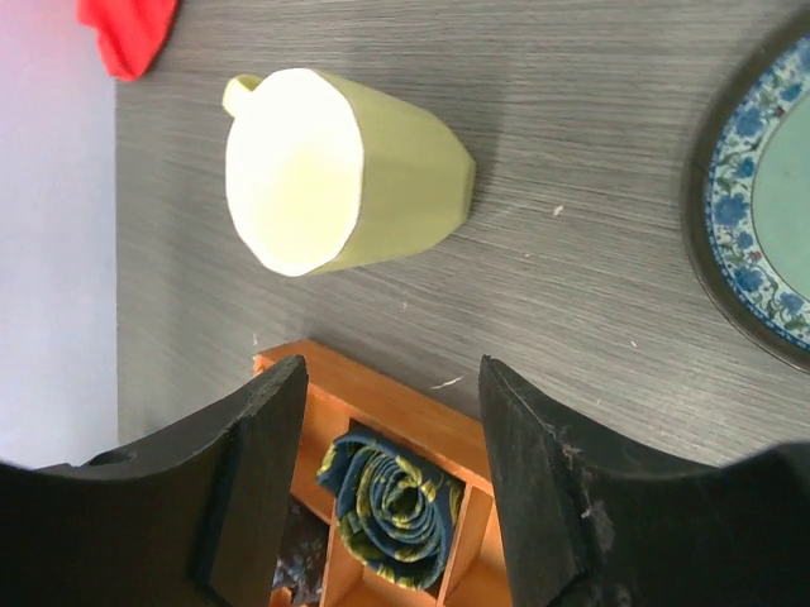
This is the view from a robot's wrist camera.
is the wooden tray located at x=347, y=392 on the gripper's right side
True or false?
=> False
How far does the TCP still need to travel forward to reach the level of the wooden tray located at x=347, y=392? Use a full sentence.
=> In the pointing direction, the distance still to close between the jaws and the wooden tray located at x=347, y=392 is 7.7 cm.
